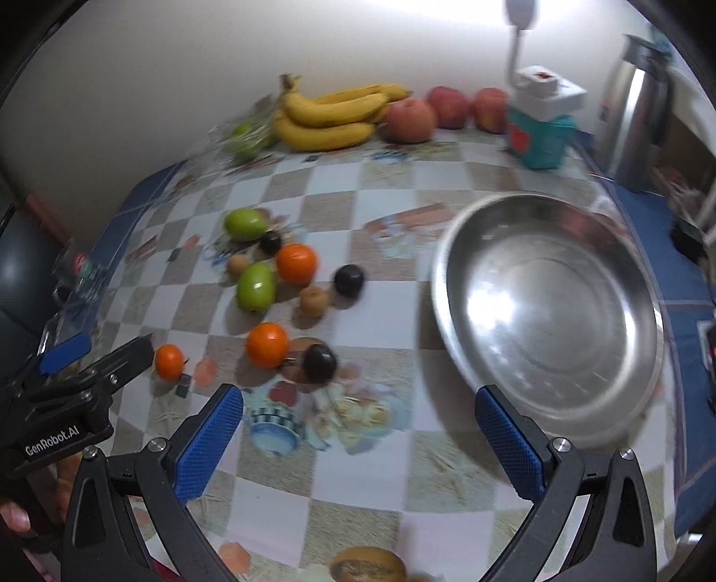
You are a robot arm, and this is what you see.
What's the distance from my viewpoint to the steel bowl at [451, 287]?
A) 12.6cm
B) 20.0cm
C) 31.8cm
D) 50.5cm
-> B
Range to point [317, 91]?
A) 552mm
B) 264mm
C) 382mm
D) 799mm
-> C
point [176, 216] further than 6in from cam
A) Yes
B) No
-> A
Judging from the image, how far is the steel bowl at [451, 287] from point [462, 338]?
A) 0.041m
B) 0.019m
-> A
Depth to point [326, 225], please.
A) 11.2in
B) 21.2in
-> A
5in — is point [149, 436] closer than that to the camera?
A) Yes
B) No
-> B
